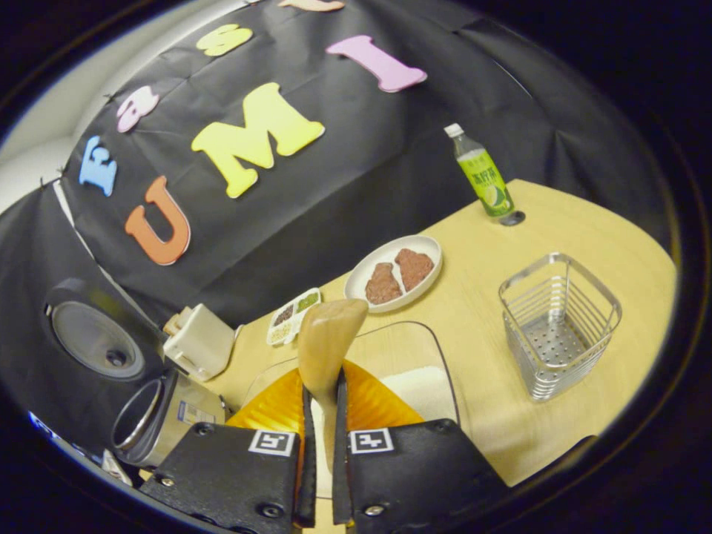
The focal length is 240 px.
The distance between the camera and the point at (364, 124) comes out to 0.528 meters.
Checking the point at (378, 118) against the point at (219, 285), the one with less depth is the point at (378, 118).
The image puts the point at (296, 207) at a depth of 0.629 meters.
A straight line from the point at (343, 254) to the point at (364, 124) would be 0.429 meters long.
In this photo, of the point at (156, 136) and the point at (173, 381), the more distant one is the point at (156, 136).
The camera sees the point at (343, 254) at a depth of 0.690 meters.
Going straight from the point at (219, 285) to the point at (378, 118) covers 0.772 meters.
